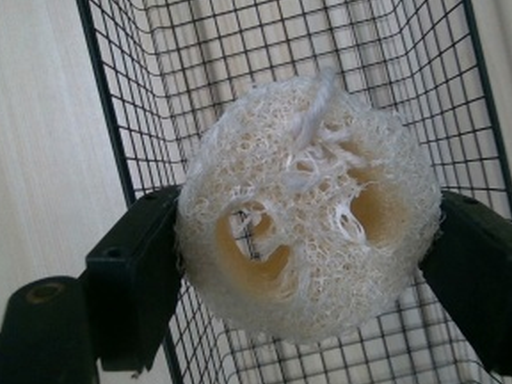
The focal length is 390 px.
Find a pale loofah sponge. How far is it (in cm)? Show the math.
Position in the image: (312, 178)
Edges: (237, 325), (367, 107)
Apparent size = √((367 − 237)² + (325 − 107)²) = 254 px
Physical size ≈ 5.0 cm
Depth = focal length × physical size / apparent size = 390 × 5.0 / 254 = 7.7 cm
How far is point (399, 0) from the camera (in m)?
0.223
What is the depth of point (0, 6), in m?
0.231
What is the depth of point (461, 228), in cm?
7.8
